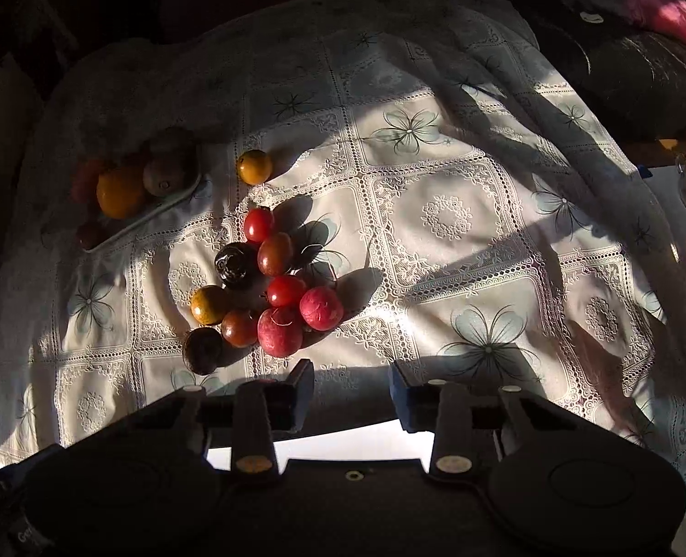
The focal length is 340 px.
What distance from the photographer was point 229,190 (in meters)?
0.350

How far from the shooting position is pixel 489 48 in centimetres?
50.5

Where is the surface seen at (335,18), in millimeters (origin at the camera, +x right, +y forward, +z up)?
(-20, 538, 521)

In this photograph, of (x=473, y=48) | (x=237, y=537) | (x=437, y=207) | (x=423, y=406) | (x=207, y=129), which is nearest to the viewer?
(x=237, y=537)

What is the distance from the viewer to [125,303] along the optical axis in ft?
1.037

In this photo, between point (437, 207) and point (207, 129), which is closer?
point (437, 207)

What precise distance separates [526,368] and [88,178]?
0.524 meters

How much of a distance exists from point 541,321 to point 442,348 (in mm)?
89

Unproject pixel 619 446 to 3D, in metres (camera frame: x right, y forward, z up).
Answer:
(0.058, 0.048, -0.036)

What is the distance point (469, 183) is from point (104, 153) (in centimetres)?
57.7

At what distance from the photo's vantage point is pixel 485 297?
0.265 metres

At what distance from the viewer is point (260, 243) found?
0.308 m

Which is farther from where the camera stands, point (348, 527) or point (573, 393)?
point (573, 393)

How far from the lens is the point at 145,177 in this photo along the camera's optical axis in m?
0.330

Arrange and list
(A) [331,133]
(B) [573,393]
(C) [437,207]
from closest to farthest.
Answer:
(B) [573,393], (C) [437,207], (A) [331,133]

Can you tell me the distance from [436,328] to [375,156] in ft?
0.602

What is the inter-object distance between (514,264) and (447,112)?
206 mm

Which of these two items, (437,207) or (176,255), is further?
(176,255)

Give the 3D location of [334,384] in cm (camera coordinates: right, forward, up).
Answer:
(-0.8, 27.0, -8.6)

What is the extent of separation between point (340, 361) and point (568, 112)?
1.943 ft

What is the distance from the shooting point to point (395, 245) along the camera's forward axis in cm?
29.1

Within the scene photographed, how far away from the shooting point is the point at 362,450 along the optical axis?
235 mm

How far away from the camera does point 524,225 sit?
0.287m
